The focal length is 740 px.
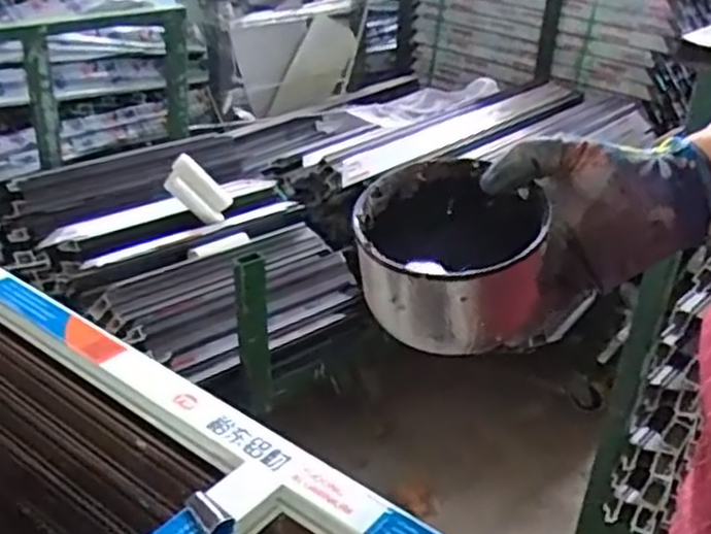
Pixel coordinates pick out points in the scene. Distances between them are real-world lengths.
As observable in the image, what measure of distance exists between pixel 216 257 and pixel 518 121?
46.07 inches

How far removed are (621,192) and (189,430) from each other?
0.294m

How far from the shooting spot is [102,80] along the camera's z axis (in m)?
2.658

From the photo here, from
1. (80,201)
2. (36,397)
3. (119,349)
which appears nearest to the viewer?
(119,349)

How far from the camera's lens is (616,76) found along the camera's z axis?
8.966 feet

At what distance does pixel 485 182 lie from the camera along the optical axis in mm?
402

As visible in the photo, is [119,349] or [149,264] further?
[149,264]

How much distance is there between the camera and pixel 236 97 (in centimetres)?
256.0

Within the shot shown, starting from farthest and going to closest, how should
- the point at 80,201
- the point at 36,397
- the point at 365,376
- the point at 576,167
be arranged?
the point at 365,376
the point at 80,201
the point at 36,397
the point at 576,167

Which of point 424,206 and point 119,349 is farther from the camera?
point 119,349

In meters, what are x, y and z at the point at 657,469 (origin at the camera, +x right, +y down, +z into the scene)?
(0.443, 0.297, 1.083)

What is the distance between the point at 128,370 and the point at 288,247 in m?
1.148

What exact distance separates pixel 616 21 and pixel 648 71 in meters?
0.217

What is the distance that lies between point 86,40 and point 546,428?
1861 mm

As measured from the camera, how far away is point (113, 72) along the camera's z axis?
105.20 inches

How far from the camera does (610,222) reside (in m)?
0.405

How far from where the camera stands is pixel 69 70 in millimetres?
2485

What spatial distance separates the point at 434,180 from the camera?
43.0 cm

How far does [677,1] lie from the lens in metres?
2.606

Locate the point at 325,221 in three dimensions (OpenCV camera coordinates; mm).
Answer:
(-80, -121, 1942)

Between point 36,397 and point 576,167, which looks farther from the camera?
point 36,397

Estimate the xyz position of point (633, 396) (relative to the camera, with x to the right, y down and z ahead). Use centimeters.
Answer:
(40.4, 18.8, 107.4)

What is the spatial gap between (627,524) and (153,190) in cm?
127.6
